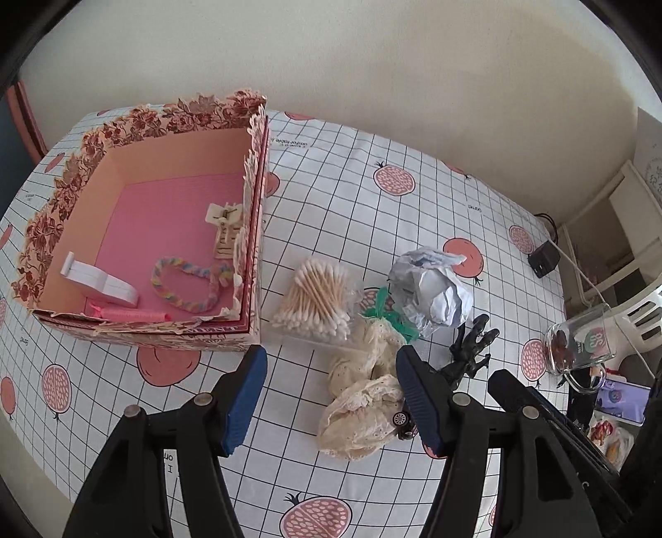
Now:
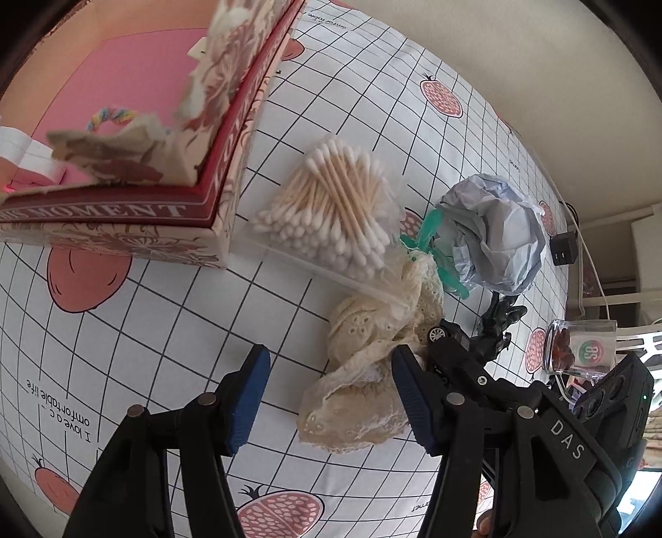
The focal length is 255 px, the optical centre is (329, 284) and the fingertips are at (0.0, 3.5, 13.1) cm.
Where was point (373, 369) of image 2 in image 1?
[359, 398]
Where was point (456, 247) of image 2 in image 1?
[404, 307]
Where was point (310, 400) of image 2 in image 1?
[323, 424]
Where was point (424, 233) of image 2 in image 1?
[379, 303]
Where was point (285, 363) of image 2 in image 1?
[305, 403]
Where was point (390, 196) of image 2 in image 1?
[351, 287]
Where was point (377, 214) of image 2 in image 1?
[343, 302]
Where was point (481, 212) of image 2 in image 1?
[409, 280]
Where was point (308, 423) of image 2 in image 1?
[321, 437]
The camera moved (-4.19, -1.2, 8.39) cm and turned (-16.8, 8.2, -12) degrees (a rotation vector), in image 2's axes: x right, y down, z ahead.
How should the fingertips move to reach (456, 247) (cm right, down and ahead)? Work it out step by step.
Same point in image 1: (404, 307)
Lens distortion: too large to triangulate
Estimated depth ~ 14.2 cm
Right of the camera ~ 7.8 cm
Down from the camera ~ -2.3 cm
Offset = (right, down, depth) - fingertips = (7.8, -2.3, 14.2) - (0.0, 3.5, 13.1) = (7.8, -5.8, 1.1) cm
Would the fingertips close on that exact spot? no
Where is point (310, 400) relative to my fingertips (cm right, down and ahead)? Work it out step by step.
Same point in image 1: (323, 424)
Lens distortion: too large to triangulate
Estimated depth ~ 11.5 cm
Right of the camera ~ -1.0 cm
Down from the camera ~ 5.7 cm
Offset = (right, down, depth) - fingertips = (-1.0, 5.7, 11.5) - (0.0, 3.5, 13.1) = (-1.0, 2.2, -1.6) cm
Would the fingertips close on that exact spot? maybe
